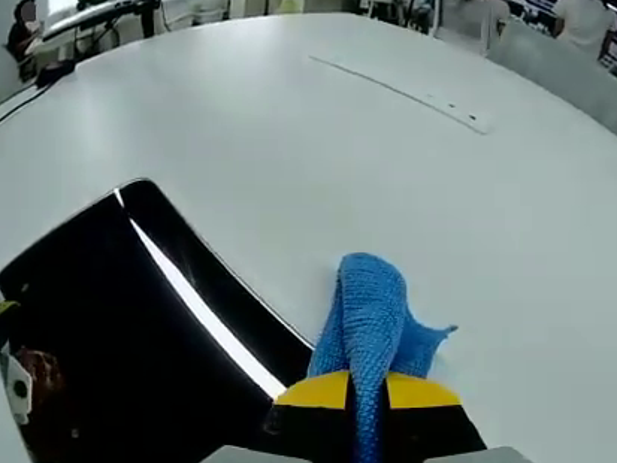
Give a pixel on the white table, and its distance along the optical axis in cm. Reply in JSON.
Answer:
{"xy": [451, 214], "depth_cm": 21.1}

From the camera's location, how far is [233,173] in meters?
0.223

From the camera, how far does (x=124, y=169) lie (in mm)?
223

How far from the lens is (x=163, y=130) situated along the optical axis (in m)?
0.265

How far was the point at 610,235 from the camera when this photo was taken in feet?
0.708

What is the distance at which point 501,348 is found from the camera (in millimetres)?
138

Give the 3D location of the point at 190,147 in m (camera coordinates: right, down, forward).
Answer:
(-0.101, -0.070, 0.246)

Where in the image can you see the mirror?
(138, 348)

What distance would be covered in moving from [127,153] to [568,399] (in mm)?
365

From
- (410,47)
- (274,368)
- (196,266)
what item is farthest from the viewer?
(410,47)

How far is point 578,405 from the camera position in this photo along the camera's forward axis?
10.7cm

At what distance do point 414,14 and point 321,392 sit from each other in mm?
4136

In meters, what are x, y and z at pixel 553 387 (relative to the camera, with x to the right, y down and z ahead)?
(0.131, 0.088, 0.118)

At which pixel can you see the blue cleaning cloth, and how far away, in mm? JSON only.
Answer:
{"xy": [369, 348], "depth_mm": 98}

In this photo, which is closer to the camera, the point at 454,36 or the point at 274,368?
the point at 274,368

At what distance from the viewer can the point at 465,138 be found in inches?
11.95

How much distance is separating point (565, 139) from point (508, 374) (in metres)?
0.470

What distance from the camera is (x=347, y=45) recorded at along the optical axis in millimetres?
542

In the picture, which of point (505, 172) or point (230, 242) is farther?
point (505, 172)

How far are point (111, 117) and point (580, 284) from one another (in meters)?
0.474
